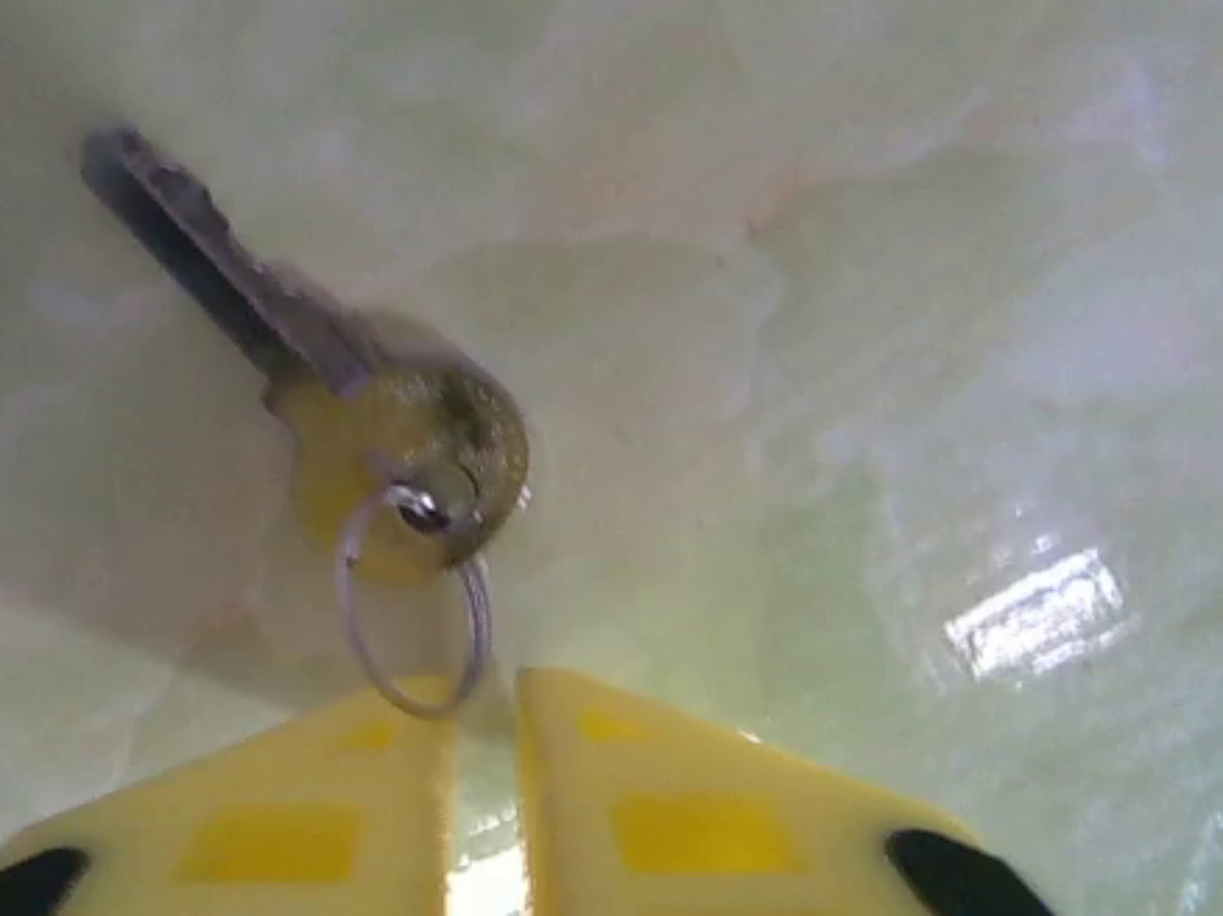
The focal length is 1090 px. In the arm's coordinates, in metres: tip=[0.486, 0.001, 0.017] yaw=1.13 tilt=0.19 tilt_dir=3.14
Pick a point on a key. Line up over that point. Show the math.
Key: at (375, 414)
Going straight down, the gripper lands at: (488, 706)
Gap right in the picture ≈ -0.007 m
Gap up in the picture ≈ 0.027 m
Picture right, in the arm's axes = (cos(yaw), sin(yaw)) = (cos(1.13), sin(1.13)) = (0.427, 0.904)
Picture up, in the arm's axes = (-sin(yaw), cos(yaw)) = (-0.904, 0.427)
Move = gap right * picture right + gap up * picture up = -0.007 * (0.427, 0.904) + 0.027 * (-0.904, 0.427) = (-0.027, 0.005) m
Goal = tip + move = (0.486, 0.001) + (-0.027, 0.005) = (0.459, 0.006) m
Length of the move = sqrt((-0.027)^2 + 0.005^2) = 0.027 m
Already lined up (within 0.02 m)? 0.027 >= 0.02, so no
